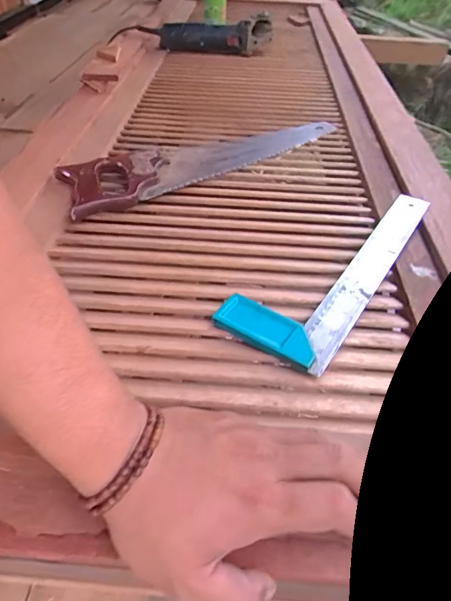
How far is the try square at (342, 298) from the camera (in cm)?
45.9
